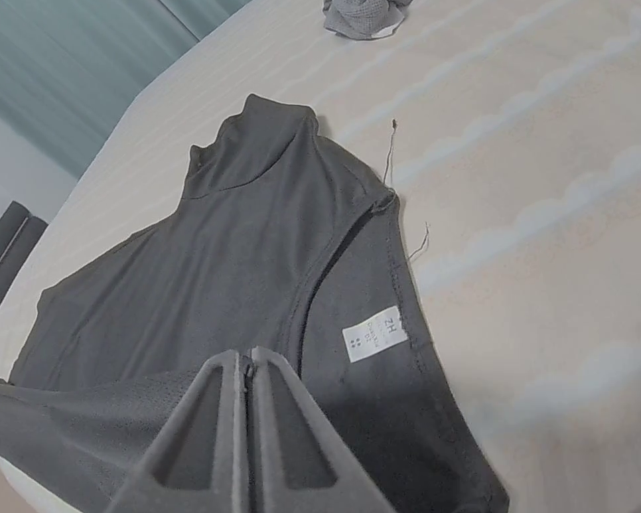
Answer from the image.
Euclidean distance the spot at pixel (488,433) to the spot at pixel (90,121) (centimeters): 243.9
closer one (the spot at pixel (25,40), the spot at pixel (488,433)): spot at pixel (488,433)
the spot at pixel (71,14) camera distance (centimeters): 115.5
